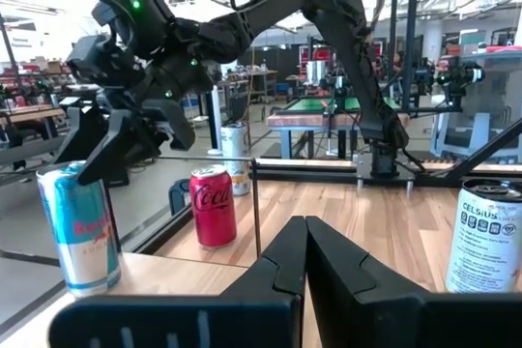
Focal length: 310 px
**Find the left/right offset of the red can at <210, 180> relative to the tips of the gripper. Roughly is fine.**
left: 11 cm

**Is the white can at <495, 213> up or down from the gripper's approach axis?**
down

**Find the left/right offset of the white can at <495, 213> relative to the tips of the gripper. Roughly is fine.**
right: 17 cm

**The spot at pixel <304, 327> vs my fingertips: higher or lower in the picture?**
lower

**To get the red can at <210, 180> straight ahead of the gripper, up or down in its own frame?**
down

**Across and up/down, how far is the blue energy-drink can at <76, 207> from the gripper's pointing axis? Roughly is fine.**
left: 20 cm, down: 7 cm

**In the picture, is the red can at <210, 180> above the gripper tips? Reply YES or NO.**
YES

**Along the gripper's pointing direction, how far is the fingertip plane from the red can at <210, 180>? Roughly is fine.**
34 cm

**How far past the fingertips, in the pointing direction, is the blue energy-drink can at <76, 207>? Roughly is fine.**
17 cm

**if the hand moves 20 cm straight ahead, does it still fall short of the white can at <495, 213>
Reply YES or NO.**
NO

